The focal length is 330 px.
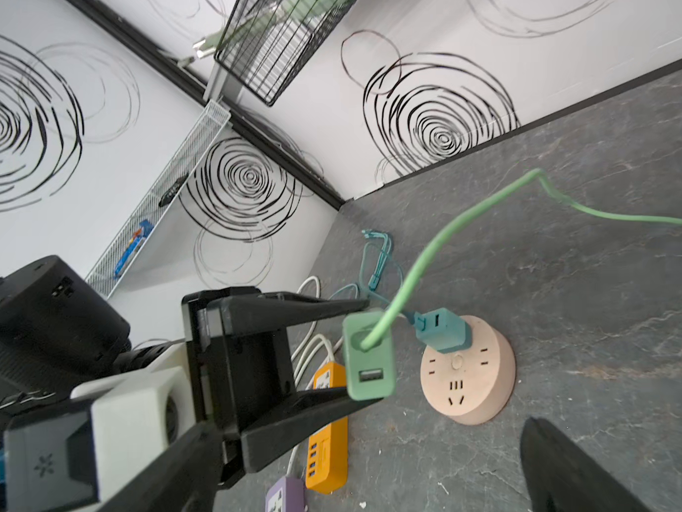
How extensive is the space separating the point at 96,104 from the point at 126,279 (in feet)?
1.18

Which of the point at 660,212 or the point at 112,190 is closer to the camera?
the point at 660,212

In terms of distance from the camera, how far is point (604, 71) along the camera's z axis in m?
0.40

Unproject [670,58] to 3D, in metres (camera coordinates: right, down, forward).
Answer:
(0.388, -0.218, 0.351)

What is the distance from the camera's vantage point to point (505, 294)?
0.37 metres

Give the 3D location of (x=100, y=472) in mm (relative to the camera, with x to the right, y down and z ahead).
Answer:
(-73, 62, 112)

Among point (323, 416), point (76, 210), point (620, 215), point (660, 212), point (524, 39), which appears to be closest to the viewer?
point (323, 416)

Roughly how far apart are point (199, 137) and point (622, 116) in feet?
2.51

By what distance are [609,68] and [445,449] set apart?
18.96 inches

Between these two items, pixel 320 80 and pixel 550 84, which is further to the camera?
pixel 320 80

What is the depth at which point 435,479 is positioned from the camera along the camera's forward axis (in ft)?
1.10

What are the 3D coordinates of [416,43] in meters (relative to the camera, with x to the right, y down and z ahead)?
(0.121, -0.316, 0.509)

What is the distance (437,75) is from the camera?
535mm

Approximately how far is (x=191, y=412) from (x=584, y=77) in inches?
22.01

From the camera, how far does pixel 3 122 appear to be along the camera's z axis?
690 mm

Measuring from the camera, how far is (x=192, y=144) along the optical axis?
759mm

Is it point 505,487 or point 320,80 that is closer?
point 505,487

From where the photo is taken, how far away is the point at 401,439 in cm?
39.2

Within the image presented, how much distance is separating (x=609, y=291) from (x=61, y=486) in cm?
37.1

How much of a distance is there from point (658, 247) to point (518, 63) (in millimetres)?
315

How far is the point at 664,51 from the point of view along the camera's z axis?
0.35 m

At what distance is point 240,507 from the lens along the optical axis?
602mm

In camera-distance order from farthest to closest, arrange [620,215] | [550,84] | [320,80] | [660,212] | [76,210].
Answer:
[76,210]
[320,80]
[550,84]
[620,215]
[660,212]
